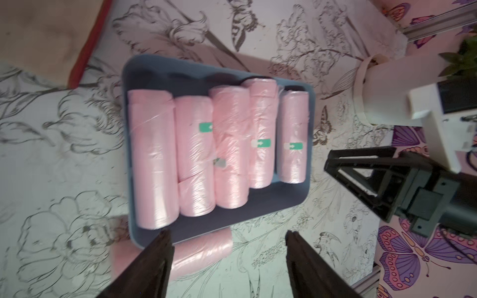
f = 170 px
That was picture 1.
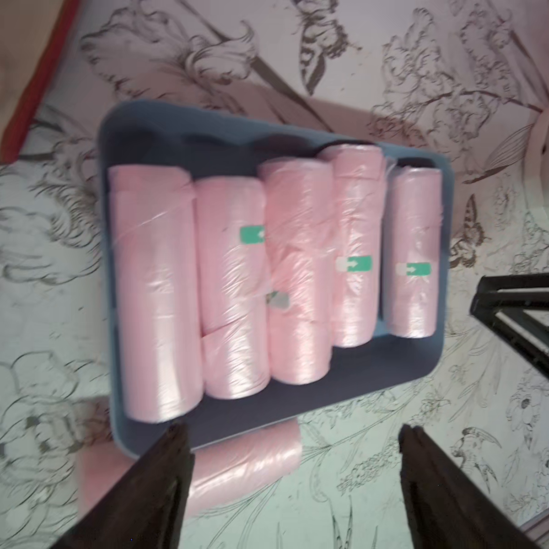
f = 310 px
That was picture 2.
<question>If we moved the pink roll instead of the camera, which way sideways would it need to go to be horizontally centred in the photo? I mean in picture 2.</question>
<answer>Right</answer>
